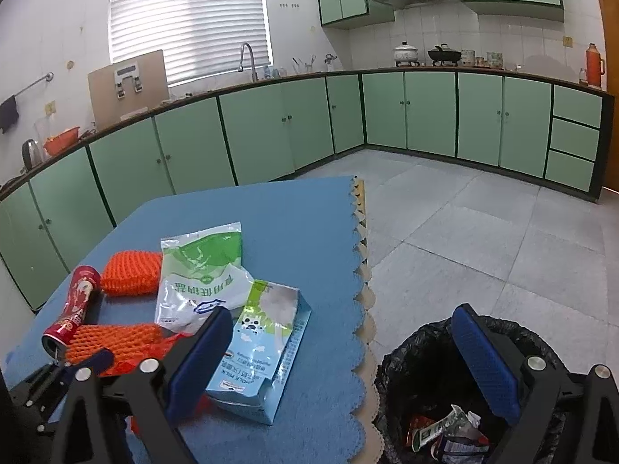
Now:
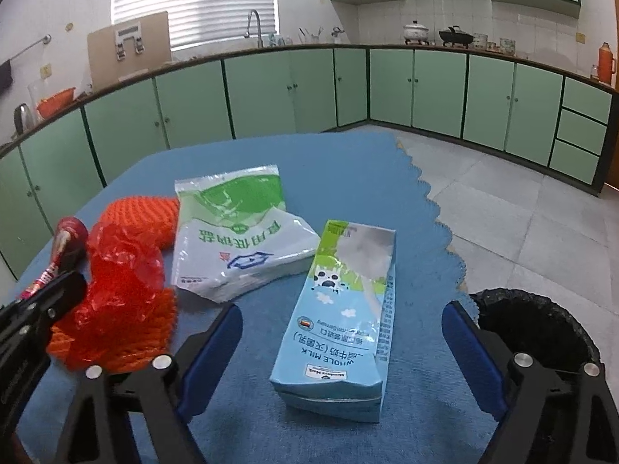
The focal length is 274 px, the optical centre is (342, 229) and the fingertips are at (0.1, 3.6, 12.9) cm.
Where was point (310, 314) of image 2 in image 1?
[233, 348]
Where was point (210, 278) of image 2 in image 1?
[180, 319]
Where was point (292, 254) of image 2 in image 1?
[238, 302]
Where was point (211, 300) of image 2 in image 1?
[181, 334]
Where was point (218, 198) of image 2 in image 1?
[193, 253]
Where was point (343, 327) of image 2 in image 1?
[254, 358]
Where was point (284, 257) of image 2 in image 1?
[232, 304]
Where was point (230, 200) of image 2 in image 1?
[202, 255]
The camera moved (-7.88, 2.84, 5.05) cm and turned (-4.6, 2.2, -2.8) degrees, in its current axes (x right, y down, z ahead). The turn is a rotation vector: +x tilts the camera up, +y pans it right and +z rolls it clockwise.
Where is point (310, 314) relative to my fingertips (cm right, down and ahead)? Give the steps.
In image 1: (233, 348)
Lens distortion: too large to triangulate
Depth by eye ≈ 13.8 cm
Right of the camera ≈ -1.7 cm
Down from the camera ≈ 4.5 cm
From the fingertips = (right, down, depth) − fingertips = (-1.7, 4.5, 13.8) − (0.1, 3.6, 12.9) = (-1.8, 0.9, 0.9) cm
Between the fingers? maybe
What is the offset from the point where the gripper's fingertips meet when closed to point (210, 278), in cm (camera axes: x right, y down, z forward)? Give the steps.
In image 1: (180, 319)
Lens distortion: too large to triangulate
Depth by eye ≈ 17.2 cm
Right of the camera ≈ -9.1 cm
Down from the camera ≈ 3.4 cm
From the fingertips = (right, down, depth) − fingertips = (-9.1, 3.4, 17.2) − (0.1, 3.6, 12.9) = (-9.2, -0.2, 4.3) cm
Between the fingers? no
